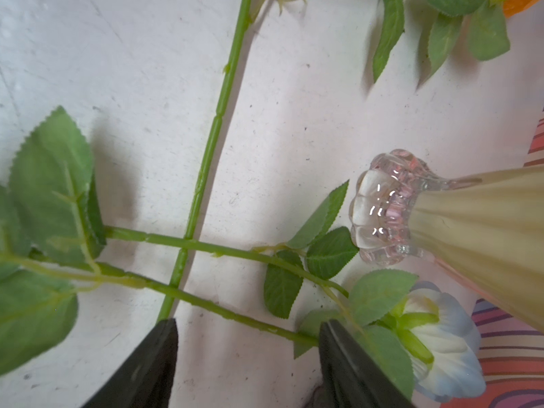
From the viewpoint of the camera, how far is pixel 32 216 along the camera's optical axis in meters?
0.07

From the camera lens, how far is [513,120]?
301 millimetres

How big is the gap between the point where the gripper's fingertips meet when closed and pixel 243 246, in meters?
0.06

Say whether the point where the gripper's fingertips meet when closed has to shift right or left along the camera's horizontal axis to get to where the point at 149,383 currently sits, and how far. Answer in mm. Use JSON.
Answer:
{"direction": "left", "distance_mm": 35}

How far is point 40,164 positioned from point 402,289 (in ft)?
0.67

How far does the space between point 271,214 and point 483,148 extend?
27.5cm

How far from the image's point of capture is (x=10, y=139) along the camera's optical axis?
8.4 centimetres

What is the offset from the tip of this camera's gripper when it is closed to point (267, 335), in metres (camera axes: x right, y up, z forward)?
(0.003, -0.039, 0.072)

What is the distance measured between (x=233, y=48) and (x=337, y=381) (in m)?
0.15

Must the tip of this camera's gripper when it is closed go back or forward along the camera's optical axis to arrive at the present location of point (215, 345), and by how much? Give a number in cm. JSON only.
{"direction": "forward", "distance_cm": 5.2}

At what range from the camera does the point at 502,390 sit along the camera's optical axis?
33.0 centimetres

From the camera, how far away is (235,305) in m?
0.15

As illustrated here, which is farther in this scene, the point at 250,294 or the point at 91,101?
the point at 250,294

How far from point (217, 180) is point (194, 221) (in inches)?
0.98

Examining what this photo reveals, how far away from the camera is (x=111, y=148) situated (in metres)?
0.10

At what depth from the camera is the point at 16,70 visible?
0.08 meters

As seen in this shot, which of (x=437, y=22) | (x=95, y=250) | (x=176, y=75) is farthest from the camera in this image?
(x=437, y=22)

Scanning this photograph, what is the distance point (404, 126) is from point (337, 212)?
0.323 ft

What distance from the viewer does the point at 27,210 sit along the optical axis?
73 millimetres

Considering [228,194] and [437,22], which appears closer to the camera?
[228,194]

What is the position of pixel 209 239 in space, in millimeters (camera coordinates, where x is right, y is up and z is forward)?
(-38, -20, 133)

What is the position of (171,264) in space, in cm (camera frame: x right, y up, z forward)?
(-5.7, -3.2, 12.4)

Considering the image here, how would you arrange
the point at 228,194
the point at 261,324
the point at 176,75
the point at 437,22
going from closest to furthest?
the point at 176,75 → the point at 228,194 → the point at 261,324 → the point at 437,22

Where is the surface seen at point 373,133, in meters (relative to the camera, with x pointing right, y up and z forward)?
(0.078, 0.051, 0.186)

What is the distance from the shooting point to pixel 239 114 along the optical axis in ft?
0.42

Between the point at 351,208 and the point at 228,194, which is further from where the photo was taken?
the point at 351,208

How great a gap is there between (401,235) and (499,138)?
218mm
